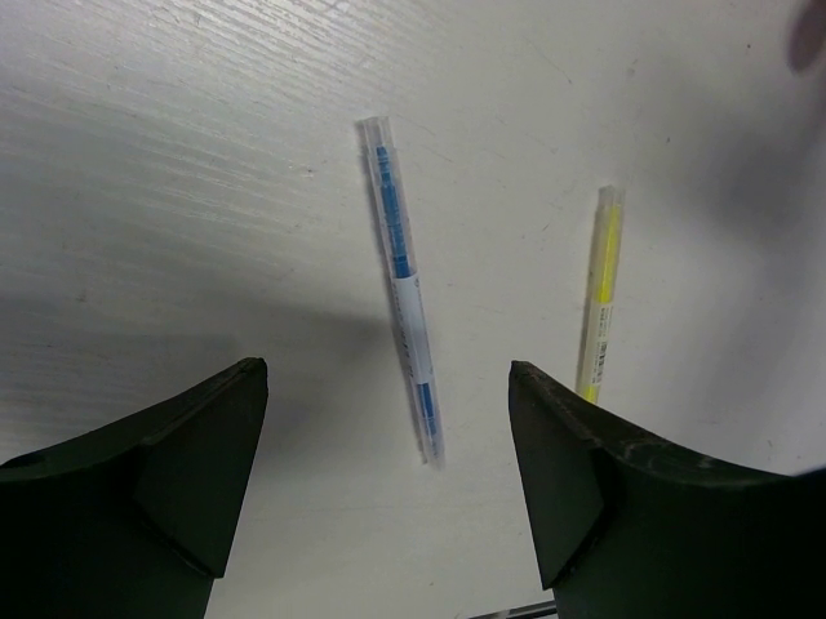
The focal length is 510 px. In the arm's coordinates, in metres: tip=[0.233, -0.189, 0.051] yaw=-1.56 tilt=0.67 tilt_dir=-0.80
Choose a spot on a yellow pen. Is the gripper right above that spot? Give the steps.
Yellow pen: at (612, 199)
Going straight down, the gripper lands at: (334, 320)
Offset right in the image ≈ 0.126 m
Offset up in the image ≈ 0.031 m
Image right, in the arm's axes = (cos(yaw), sin(yaw)) = (cos(-1.56), sin(-1.56)) = (0.011, -1.000)
Image up, in the arm's axes = (-sin(yaw), cos(yaw)) = (1.000, 0.011)
Move = offset right × image right + offset up × image up = 0.126 × (0.011, -1.000) + 0.031 × (1.000, 0.011) = (0.032, -0.126) m
Target = tip + move = (0.233, -0.189) + (0.032, -0.126) = (0.265, -0.315) m
Length of the move = √(0.032² + (-0.126)²) = 0.130 m
Lined up (within 0.02 m)? 0.130 ≥ 0.02, so no
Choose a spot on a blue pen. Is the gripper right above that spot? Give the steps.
Blue pen: at (385, 177)
Going straight down, the gripper lands at: (334, 320)
Offset right in the image ≈ 0.019 m
Offset up in the image ≈ 0.049 m
Image right, in the arm's axes = (cos(yaw), sin(yaw)) = (cos(-1.56), sin(-1.56)) = (0.011, -1.000)
Image up, in the arm's axes = (-sin(yaw), cos(yaw)) = (1.000, 0.011)
Move = offset right × image right + offset up × image up = 0.019 × (0.011, -1.000) + 0.049 × (1.000, 0.011) = (0.049, -0.018) m
Target = tip + move = (0.233, -0.189) + (0.049, -0.018) = (0.282, -0.207) m
Length of the move = √(0.049² + (-0.018)²) = 0.052 m
Lined up (within 0.02 m)? 0.052 ≥ 0.02, so no
